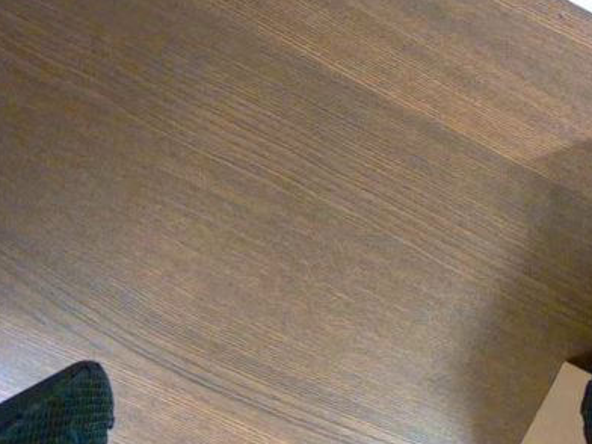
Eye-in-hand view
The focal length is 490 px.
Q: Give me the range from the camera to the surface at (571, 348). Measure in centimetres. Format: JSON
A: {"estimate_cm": 37.9}
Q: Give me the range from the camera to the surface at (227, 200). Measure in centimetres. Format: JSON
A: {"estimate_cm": 39.4}
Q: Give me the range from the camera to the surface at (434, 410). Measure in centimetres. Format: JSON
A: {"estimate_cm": 38.3}
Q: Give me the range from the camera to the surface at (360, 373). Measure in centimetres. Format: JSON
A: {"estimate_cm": 38.6}
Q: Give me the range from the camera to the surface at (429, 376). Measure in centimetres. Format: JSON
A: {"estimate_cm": 38.4}
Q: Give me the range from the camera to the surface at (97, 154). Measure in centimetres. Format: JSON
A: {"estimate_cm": 39.9}
